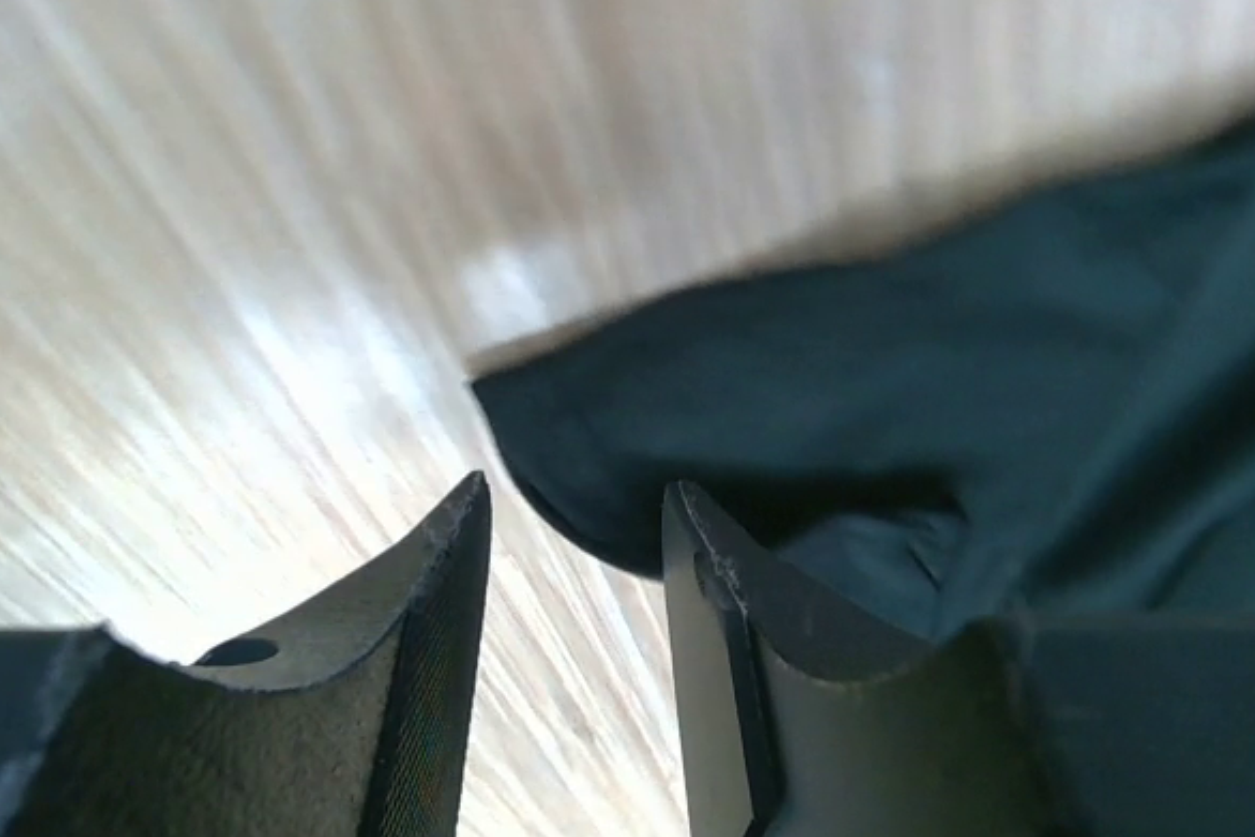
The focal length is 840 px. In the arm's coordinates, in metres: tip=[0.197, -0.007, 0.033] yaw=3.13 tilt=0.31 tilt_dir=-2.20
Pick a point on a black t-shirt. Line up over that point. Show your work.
Black t-shirt: at (1018, 412)
Going straight down, the gripper lands at: (558, 413)
Offset right in the picture ≈ 0.102 m
Offset up in the picture ≈ -0.009 m
Picture right, in the arm's axes = (cos(yaw), sin(yaw)) = (cos(3.13), sin(3.13)) = (-1.000, 0.012)
Picture up, in the arm's axes = (-sin(yaw), cos(yaw)) = (-0.012, -1.000)
Move = offset right × picture right + offset up × picture up = 0.102 × (-1.000, 0.012) + (-0.009) × (-0.012, -1.000) = (-0.102, 0.010) m
Goal = tip + move = (0.197, -0.007) + (-0.102, 0.010) = (0.095, 0.003) m
Length of the move = √((-0.102)² + 0.010²) = 0.102 m
Already lined up (within 0.02 m)? 0.102 ≥ 0.02, so no
